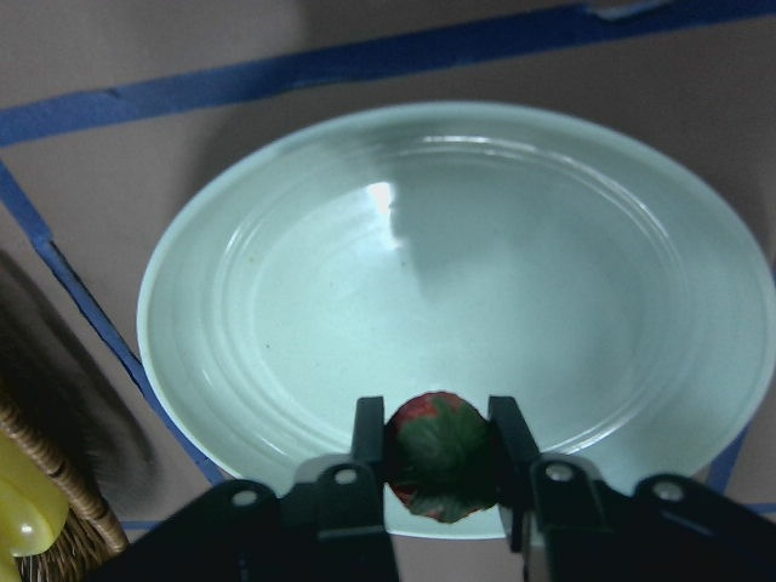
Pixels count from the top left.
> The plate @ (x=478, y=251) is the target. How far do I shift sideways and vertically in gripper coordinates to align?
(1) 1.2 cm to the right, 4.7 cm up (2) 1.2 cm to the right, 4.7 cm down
1
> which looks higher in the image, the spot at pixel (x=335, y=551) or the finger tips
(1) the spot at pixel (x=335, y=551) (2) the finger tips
2
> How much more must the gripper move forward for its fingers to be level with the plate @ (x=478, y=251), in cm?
2.2 cm
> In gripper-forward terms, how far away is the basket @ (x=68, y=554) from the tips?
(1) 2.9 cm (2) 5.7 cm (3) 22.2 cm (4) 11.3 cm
4
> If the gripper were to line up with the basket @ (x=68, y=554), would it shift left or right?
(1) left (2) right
1
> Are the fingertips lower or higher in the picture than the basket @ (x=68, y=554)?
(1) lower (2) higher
2
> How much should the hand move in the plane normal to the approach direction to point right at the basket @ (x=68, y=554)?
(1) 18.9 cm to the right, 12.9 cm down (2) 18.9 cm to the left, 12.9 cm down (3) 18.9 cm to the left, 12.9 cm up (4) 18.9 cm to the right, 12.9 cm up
2
